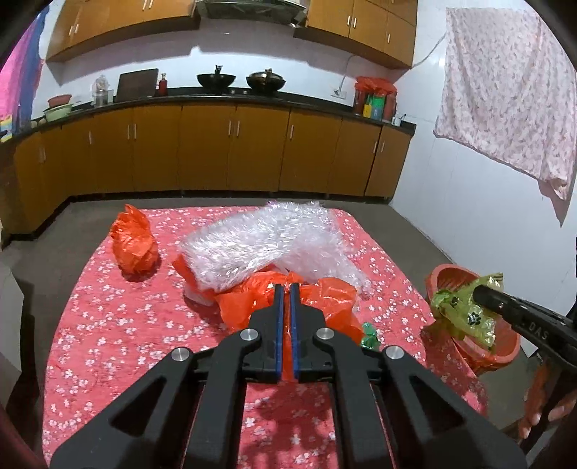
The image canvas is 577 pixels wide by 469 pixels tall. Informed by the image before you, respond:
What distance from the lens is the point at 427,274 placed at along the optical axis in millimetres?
1169

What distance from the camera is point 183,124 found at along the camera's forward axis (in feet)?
4.085

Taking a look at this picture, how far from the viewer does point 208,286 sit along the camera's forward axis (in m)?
0.172

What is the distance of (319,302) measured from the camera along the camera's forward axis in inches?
4.80

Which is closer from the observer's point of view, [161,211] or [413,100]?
[161,211]

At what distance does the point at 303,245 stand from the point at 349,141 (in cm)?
163.2

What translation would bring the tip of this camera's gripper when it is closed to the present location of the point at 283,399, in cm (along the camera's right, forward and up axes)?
(-0.4, 3.6, -12.2)

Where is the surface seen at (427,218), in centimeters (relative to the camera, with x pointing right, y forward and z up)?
(115.7, 156.8, 13.3)

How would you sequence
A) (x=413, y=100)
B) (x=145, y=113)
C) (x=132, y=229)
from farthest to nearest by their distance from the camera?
(x=413, y=100)
(x=145, y=113)
(x=132, y=229)

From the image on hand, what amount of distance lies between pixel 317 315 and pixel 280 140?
1.557 meters

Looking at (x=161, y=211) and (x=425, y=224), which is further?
(x=425, y=224)

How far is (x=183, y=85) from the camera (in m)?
1.454

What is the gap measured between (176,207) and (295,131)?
0.999 m

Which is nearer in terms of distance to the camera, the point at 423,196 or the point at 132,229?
the point at 132,229

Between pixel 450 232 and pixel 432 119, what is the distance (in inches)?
37.37

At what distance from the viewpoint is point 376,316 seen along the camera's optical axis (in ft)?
0.893

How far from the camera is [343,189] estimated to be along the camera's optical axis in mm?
1832

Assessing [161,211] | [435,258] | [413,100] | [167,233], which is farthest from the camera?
[413,100]

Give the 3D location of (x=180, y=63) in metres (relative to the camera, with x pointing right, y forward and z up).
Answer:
(-0.939, 1.331, 1.487)

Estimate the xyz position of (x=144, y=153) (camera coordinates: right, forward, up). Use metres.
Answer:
(-1.017, 1.264, 0.571)

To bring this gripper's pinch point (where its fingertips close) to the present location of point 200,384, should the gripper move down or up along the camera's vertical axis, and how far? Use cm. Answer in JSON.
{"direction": "down", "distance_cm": 1.8}

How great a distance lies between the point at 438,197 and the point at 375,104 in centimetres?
104.0

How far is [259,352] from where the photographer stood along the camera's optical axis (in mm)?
71

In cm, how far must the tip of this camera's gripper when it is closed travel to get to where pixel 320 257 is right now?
9.2

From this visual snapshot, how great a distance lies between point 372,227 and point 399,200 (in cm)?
60.5

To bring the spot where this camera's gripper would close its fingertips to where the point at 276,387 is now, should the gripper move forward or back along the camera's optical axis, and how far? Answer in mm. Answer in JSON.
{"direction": "forward", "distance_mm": 47}

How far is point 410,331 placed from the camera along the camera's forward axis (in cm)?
25.2
